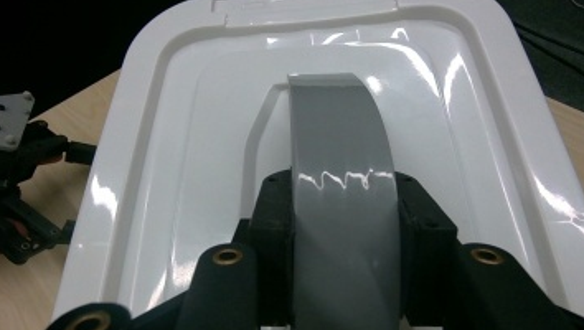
Query: how far away is the surface at 578,60 from the surface at 540,75
[inches]
Result: Approximately 7.0 inches
Query: Estimate, in the real 3D scene, the distance from the surface at 390,256 to the surface at 2,154. [inches]
Result: Approximately 12.4 inches
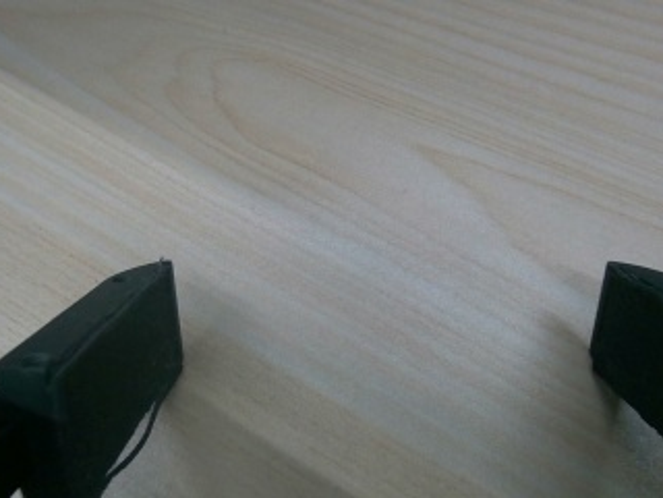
Query: how far away is the surface at 143,156 from the surface at 228,100
[inches]
Result: Approximately 1.2 inches
Query: Estimate, in the real 3D scene, the distance from the surface at 535,297 to the surface at 112,266. [inches]
Result: Approximately 4.0 inches
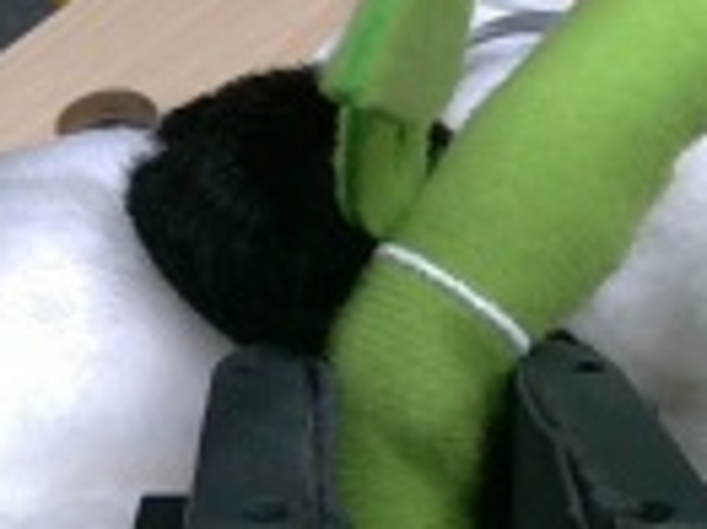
Query: how far away is the surface at 89,450 from the surface at 520,261
[inches]
Result: Approximately 1.5 inches
Query: Estimate, in the real 3D scene, the distance from the surface at 547,164 to the surface at 536,402. [inches]
Result: Approximately 0.7 inches
